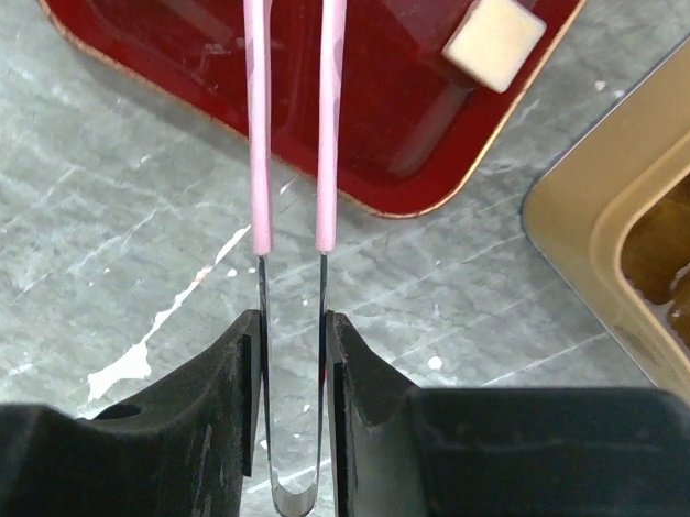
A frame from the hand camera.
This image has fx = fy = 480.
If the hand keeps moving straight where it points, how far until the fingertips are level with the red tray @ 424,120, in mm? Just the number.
88

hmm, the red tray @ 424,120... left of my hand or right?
right

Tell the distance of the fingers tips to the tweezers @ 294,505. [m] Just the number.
0.163

